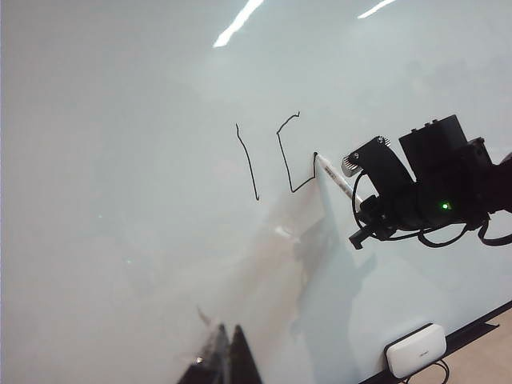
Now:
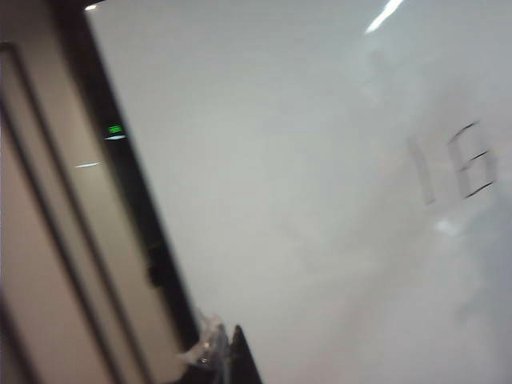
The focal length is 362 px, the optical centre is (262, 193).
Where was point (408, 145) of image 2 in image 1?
[234, 134]
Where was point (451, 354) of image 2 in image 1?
[285, 360]
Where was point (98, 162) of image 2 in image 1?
out of view
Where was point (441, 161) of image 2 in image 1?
[267, 153]
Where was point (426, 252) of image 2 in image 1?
[257, 252]
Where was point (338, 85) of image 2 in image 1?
[150, 55]
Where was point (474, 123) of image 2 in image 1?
[297, 114]
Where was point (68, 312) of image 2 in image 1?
out of view
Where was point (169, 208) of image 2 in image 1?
out of view
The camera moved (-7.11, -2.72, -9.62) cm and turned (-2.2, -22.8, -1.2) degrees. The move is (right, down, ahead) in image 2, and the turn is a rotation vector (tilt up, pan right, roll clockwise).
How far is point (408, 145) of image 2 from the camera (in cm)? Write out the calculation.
Match in image 1: (234, 134)
Lens distortion: small
Without the rotation = (234, 134) rotated by (2.2, 22.8, 1.2) degrees = (384, 117)
Disparity in y = 117 − 145 = -28 px
Pixels from centre = 117 − 193 = -76 px
Depth = (focal length × move down − pixels from centre × move ahead) / disparity = (362 × (-2.72) − (-76) × (-9.62)) / (-28) = (-984.64 − 731.12) / (-28) = -1715.76 / (-28) = 61.3 cm
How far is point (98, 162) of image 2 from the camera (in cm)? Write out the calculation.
Match in image 1: out of view, so can't triangulate
Depth by eye ≈ 189.6 cm
